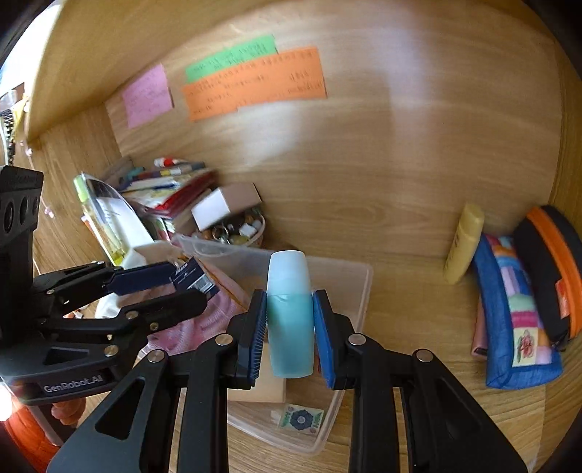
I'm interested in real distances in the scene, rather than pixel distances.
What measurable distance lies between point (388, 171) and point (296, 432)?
28.4 centimetres

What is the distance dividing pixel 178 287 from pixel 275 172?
0.675 ft

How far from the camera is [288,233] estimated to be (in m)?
0.349

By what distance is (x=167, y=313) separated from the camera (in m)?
0.106

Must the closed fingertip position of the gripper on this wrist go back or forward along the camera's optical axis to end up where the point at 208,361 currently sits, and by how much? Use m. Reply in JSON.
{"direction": "back", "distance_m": 0.063}

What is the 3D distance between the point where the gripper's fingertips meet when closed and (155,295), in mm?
120

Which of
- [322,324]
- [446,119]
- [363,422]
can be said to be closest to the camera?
[363,422]

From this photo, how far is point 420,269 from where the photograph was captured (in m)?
0.264

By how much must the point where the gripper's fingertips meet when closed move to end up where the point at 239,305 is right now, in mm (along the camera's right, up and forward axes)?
(-47, -23, 74)

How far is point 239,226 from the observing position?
0.305 m

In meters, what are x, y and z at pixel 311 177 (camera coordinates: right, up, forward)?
(0.030, 0.084, 0.281)

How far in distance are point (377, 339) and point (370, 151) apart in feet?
0.679

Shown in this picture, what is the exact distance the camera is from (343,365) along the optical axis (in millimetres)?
71

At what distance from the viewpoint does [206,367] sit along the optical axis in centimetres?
6.3

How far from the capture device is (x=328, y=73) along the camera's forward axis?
0.191 m

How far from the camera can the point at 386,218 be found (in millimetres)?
273

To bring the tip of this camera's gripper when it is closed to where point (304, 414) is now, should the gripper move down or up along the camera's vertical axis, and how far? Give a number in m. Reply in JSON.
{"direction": "down", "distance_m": 0.108}

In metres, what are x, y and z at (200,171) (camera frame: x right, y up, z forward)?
(-0.130, 0.104, 0.304)

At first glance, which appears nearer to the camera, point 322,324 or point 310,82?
point 322,324

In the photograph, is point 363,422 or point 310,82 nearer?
point 363,422

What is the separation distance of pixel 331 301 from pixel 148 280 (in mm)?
183

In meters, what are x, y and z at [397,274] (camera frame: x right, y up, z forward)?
(0.143, -0.042, 0.268)

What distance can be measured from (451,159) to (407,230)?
112 millimetres

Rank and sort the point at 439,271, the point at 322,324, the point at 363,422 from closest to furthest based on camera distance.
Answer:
1. the point at 363,422
2. the point at 322,324
3. the point at 439,271

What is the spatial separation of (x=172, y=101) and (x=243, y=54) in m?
0.150

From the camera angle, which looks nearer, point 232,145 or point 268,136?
point 268,136

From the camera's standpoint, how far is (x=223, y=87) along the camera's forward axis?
0.238m
